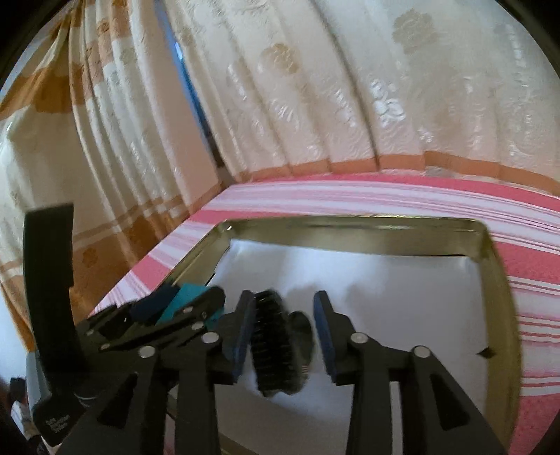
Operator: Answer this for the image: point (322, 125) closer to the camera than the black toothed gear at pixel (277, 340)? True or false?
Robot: false
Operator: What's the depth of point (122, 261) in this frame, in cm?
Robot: 83.2 cm
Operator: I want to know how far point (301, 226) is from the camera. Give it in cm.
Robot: 21.8 cm
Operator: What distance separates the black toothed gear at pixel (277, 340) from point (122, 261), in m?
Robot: 1.059 m
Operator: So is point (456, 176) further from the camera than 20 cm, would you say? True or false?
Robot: true
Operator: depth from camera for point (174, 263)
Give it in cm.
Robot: 32.3 cm
